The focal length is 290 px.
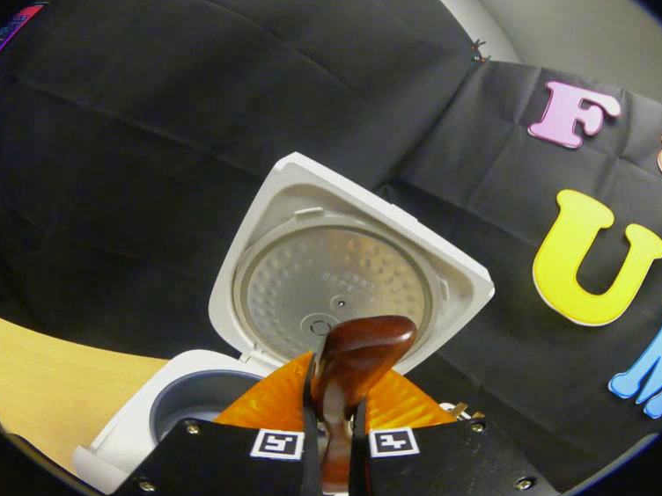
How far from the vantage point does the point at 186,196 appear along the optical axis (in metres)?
0.757

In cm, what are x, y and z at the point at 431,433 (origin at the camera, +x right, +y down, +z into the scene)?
(3.1, 6.6, 6.6)

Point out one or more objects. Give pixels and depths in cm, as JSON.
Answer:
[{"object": "pot", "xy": [198, 403], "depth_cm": 40.7}, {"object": "brown wooden spoon", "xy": [358, 354], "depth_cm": 8.0}, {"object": "open lid", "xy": [339, 275], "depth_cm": 25.3}]

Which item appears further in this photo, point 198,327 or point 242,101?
point 198,327

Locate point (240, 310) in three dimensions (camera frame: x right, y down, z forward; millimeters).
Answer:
(-91, 72, 272)

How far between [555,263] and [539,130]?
46.8cm

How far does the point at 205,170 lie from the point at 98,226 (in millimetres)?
389

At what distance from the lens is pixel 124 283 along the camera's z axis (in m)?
0.727

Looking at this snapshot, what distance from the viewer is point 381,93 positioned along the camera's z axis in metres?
0.879

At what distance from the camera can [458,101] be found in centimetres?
84.5

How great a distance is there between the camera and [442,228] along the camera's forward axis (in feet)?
2.448

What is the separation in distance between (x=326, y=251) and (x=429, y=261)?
90 mm

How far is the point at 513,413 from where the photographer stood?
44.8 centimetres

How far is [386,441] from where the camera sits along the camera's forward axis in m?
0.065

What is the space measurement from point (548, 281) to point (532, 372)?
0.245 m

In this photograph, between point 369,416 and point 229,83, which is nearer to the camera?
point 369,416

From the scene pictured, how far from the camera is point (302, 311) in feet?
0.888
